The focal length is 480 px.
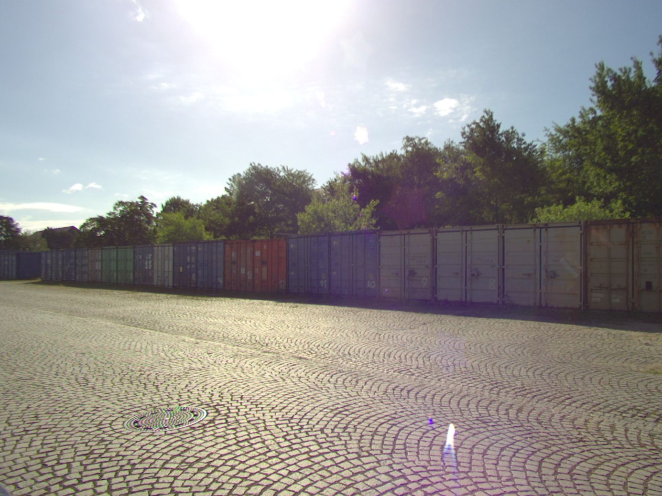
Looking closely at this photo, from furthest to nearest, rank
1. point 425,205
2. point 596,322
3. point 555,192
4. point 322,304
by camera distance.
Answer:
point 425,205, point 555,192, point 322,304, point 596,322

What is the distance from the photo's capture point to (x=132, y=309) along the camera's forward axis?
1686 cm

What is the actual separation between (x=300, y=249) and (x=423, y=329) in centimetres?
1088

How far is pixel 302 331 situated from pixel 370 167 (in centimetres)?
3826

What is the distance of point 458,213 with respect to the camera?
37.0 metres

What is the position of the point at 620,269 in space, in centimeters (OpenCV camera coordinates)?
(766, 56, 1203)

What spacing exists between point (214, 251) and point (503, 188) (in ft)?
67.8

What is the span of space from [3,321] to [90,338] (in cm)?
474

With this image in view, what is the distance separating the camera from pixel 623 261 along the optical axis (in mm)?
11968

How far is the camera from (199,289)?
26.3 metres

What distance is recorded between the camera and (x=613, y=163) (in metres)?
27.4

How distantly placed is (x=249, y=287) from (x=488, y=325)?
1442cm

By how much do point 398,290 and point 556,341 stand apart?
338 inches

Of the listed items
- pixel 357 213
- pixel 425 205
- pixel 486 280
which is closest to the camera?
pixel 486 280

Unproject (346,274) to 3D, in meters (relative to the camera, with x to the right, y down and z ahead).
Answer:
(0.65, 1.02, 18.83)

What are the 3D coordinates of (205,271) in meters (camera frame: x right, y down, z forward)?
(-6.58, 1.23, 25.91)

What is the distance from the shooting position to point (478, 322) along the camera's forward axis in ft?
37.4

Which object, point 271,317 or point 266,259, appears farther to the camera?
point 266,259

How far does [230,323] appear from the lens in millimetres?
12249

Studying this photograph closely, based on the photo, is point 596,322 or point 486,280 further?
point 486,280

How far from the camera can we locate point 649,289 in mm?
11496

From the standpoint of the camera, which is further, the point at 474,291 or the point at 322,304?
the point at 322,304

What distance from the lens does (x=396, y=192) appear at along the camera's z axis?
4597cm
